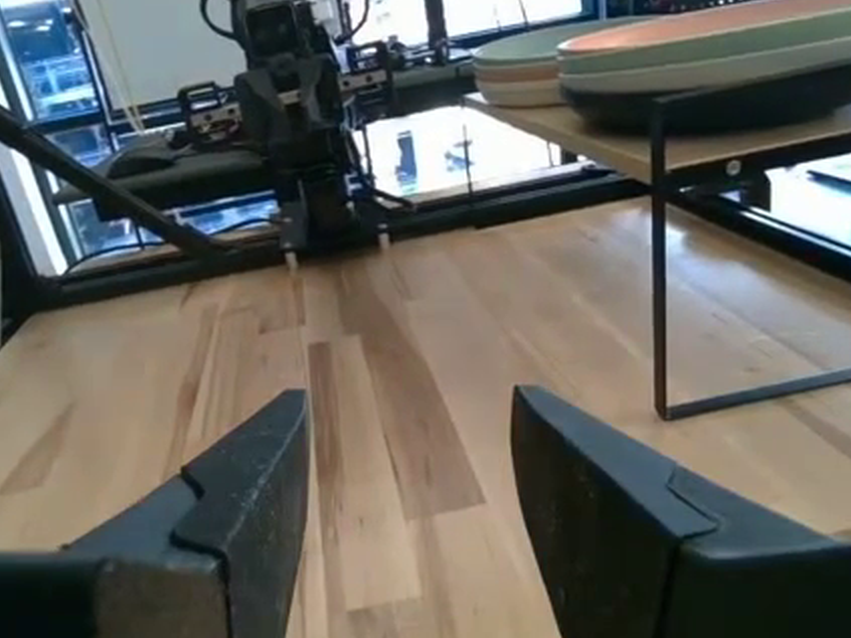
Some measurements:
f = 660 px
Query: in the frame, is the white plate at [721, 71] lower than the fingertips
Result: No.
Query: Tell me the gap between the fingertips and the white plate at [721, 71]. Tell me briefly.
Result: 12.2in.
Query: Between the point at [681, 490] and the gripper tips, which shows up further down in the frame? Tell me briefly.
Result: The point at [681, 490] is further down in the frame.
